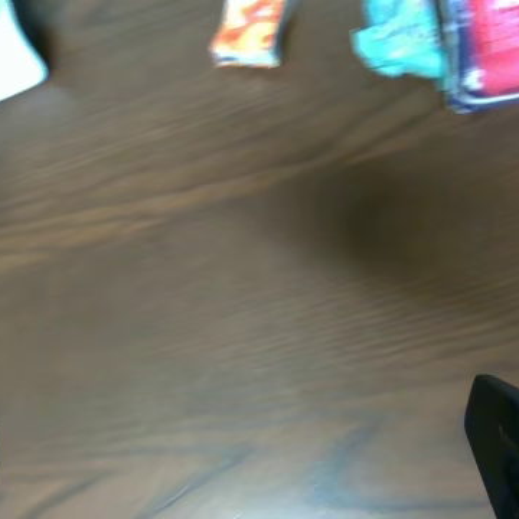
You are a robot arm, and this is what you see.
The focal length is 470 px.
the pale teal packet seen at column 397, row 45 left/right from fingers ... right by 12.6 centimetres
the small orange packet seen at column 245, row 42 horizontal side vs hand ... right
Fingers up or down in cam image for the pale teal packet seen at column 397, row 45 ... up
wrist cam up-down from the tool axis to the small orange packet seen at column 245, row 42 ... up by 7.3 centimetres
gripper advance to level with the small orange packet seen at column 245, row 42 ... 34.0 centimetres
